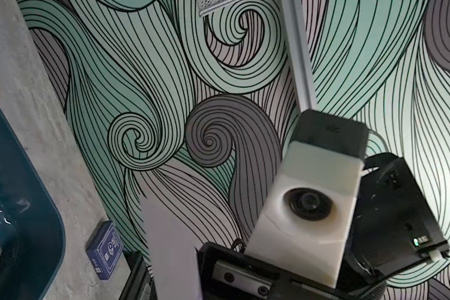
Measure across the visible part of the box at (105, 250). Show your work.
True span ~ 7.2 cm
Opposite edges: (95, 230), (114, 268)
Span in pixels = sqrt((114 - 95)**2 + (268 - 230)**2) = 42 px
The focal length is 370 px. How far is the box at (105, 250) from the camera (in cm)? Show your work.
Depth = focal length * true span / span in pixels = 370 * 7.2 / 42 = 63.4 cm
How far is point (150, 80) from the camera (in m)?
0.672
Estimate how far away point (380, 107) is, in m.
0.645
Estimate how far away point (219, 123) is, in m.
0.693
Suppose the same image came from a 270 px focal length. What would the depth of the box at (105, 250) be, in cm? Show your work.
Depth = focal length * true span / span in pixels = 270 * 7.2 / 42 = 46.3 cm
